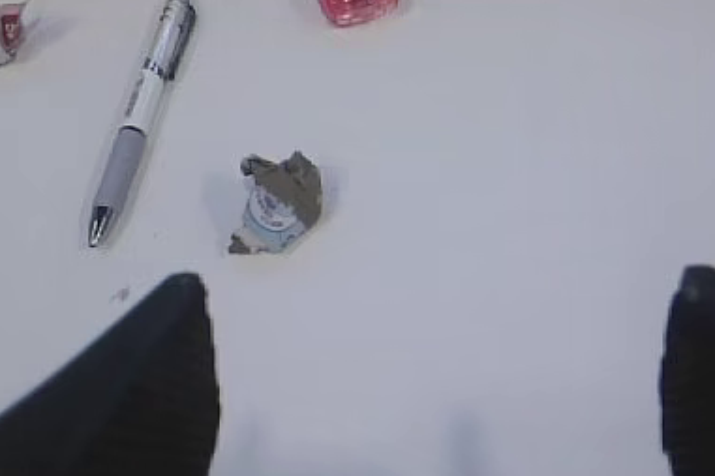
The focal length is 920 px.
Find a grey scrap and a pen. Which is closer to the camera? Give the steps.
Grey scrap: at (282, 212), depth ≈ 36.5 cm
Pen: at (179, 15), depth ≈ 44.3 cm
Comparison: 36.5 < 44.3
Closer to the camera: grey scrap
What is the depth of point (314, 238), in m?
0.377
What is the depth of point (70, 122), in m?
0.415
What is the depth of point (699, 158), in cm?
40.0
